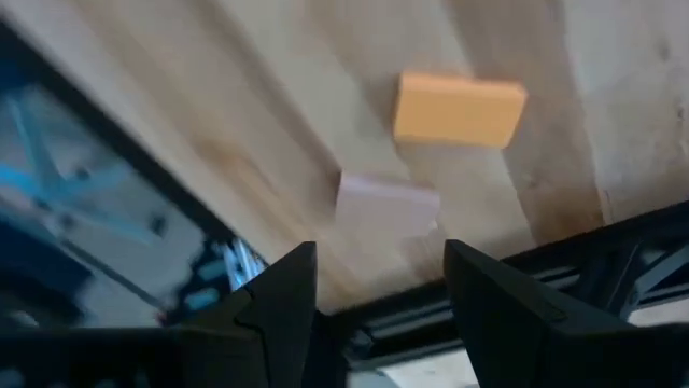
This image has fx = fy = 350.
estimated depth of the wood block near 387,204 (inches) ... 9.1
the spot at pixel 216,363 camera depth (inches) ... 1.8
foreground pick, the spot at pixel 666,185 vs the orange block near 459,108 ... orange block near 459,108
